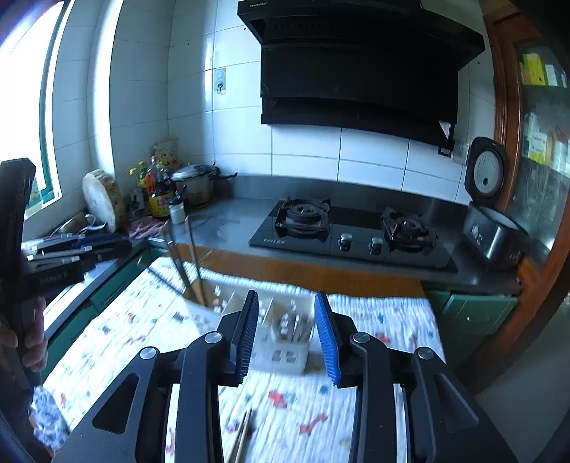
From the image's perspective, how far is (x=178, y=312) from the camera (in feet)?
1.446

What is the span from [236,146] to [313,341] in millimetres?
999

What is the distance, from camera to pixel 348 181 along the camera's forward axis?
3.303 feet

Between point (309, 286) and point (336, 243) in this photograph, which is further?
point (336, 243)

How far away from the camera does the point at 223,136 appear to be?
3.382 feet

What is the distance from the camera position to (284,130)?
954mm

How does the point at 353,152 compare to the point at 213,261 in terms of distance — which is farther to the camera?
the point at 353,152

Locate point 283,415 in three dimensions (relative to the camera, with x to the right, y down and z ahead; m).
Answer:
(-0.001, 0.263, 0.258)

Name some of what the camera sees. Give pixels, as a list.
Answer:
- hob [353,232]

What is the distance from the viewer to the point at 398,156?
2.870 feet

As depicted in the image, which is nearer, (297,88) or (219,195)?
(297,88)

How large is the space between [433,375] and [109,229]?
109.6 cm

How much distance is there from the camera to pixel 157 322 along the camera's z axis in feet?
1.336

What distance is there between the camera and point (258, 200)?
109.3 cm

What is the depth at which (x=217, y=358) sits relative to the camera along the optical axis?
0.229 feet

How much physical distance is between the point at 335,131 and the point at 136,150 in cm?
100.3

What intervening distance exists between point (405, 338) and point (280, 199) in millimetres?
881

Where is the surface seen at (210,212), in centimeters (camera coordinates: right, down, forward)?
(-33.8, -13.8, 96.6)
